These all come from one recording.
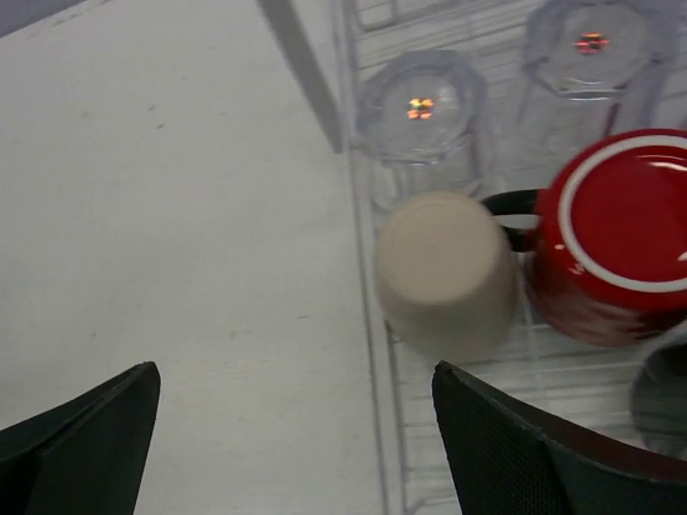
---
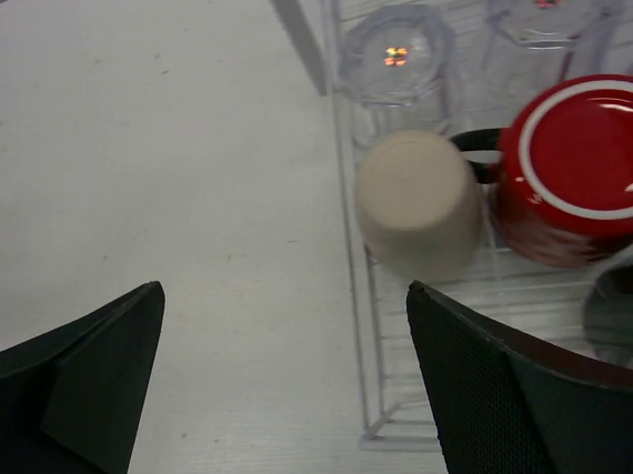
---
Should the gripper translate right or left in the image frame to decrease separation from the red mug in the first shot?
Right
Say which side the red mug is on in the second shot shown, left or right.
Right
